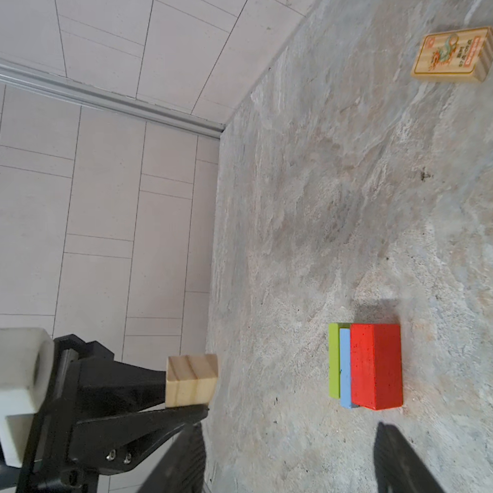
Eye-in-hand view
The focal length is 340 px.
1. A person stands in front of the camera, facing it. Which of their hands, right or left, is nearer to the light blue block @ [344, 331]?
Left
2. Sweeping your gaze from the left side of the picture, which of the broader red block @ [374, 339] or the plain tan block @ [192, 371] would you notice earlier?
The plain tan block
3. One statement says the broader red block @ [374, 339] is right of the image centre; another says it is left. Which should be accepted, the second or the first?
The first
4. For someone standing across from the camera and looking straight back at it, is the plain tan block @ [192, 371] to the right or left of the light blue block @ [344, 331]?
Right
